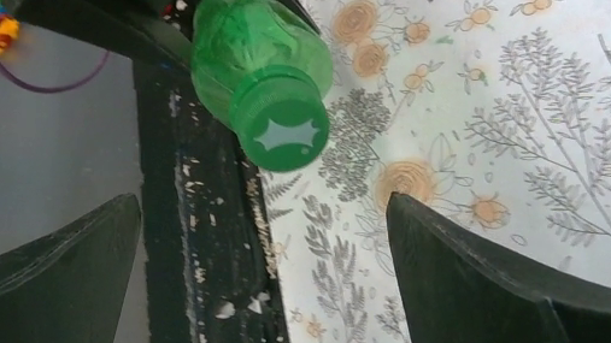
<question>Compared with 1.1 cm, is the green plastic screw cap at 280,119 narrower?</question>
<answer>No</answer>
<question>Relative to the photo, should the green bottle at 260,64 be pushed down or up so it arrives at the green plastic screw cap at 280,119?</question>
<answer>down</answer>
